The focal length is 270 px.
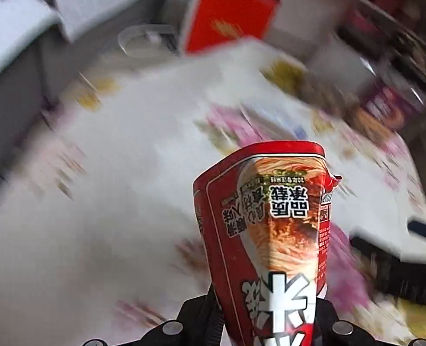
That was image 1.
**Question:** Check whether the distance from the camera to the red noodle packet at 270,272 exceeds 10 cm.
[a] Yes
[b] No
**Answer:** [b]

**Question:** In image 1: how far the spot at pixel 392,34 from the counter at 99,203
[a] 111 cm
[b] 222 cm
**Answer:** [a]

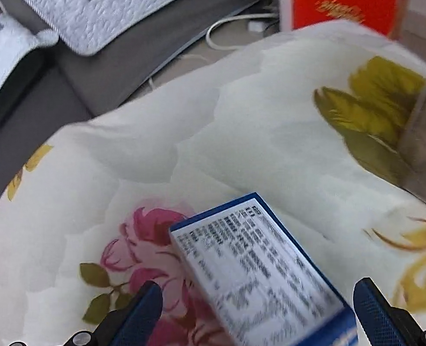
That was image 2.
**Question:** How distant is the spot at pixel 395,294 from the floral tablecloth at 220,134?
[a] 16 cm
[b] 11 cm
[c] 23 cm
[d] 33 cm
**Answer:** [a]

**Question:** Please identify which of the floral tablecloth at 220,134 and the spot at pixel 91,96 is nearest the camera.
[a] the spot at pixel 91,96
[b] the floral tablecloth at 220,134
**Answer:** [b]

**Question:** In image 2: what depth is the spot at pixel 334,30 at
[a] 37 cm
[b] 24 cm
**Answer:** [b]

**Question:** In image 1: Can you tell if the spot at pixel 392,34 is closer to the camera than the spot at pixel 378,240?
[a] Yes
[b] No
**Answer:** [b]

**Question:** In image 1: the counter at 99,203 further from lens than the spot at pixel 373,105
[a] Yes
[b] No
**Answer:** [b]

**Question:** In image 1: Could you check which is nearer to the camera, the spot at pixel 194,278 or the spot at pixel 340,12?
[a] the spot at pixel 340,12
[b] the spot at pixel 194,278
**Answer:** [b]

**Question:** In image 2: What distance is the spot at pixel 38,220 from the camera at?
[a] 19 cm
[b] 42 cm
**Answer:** [a]

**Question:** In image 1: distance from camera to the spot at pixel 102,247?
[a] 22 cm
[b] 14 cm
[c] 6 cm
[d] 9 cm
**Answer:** [a]

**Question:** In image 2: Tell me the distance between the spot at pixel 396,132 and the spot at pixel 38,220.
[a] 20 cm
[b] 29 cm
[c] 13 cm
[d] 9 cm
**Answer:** [b]

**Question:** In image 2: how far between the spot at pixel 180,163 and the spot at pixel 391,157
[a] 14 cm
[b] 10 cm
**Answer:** [a]

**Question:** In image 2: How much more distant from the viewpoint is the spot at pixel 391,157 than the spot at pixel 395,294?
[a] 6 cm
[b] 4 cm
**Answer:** [b]

